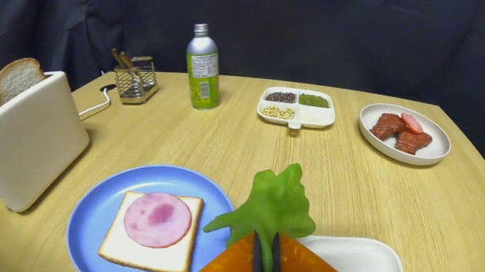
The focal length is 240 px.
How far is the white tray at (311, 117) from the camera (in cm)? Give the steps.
Actual size ≈ 16.2 cm
Edges: (258, 104), (335, 113)
Size in pixels = √((335 − 258)² + (113 − 104)²) = 78 px
Depth = focal length × actual size ÷ size in pixels = 240 × 16.2 ÷ 78 = 49.8 cm
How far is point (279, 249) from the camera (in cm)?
11.9
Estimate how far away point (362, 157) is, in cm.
38.1
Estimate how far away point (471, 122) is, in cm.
62.1
